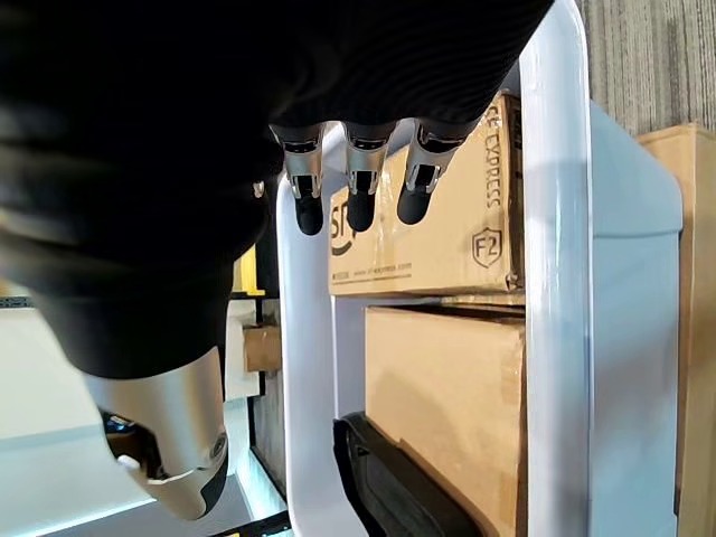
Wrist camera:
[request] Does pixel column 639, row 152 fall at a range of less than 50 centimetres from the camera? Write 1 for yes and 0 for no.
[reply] 1
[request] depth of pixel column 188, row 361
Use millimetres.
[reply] That's 65 millimetres.
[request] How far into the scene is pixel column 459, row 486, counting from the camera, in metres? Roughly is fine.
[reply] The camera is 0.28 metres from pixel column 459, row 486.
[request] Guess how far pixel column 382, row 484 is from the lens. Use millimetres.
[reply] I'd say 363 millimetres.
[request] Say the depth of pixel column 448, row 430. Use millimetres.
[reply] I'd estimate 294 millimetres.
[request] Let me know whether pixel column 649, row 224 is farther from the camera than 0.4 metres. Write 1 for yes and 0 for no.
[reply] 0
